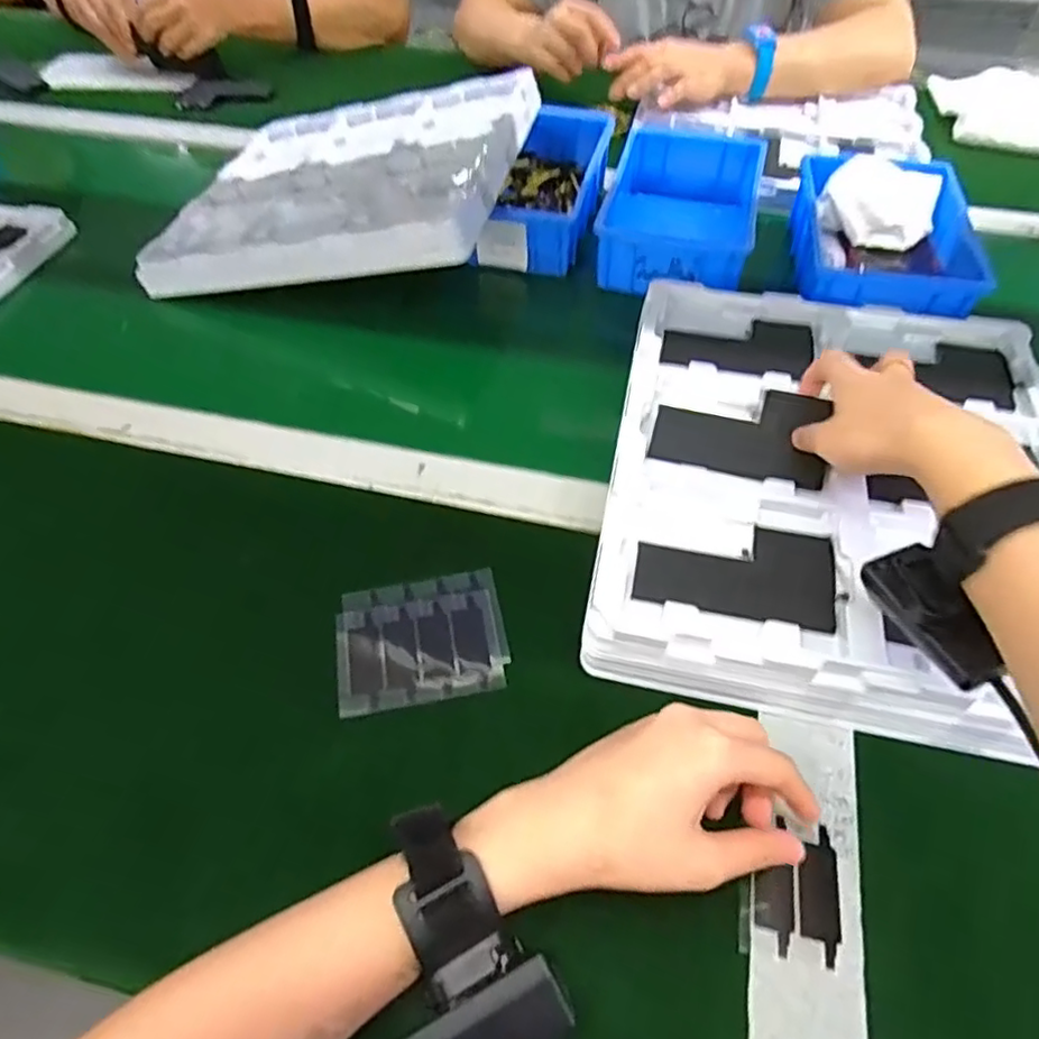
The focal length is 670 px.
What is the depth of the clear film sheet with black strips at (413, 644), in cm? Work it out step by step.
Endpoints: (335, 661), (505, 629)
True size ≈ 10.2 cm
Size in pixels = √((505 - 335)² + (661 - 629)²) = 173 px
Distance from the camera = focal length × true size / size in pixels = 670 × 10.2 / 173 = 39.5 cm
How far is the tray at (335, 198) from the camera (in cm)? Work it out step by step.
Endpoints: (139, 253), (509, 173)
True size ≈ 34.6 cm
Size in pixels = √((509 - 139)² + (253 - 173)²) = 379 px
Distance from the camera = focal length × true size / size in pixels = 670 × 34.6 / 379 = 61.2 cm
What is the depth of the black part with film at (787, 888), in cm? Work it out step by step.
Endpoints: (821, 825), (830, 969)
True size ≈ 6.9 cm
Size in pixels = √((830 - 821)² + (969 - 825)²) = 144 px
Distance from the camera = focal length × true size / size in pixels = 670 × 6.9 / 144 = 32.1 cm
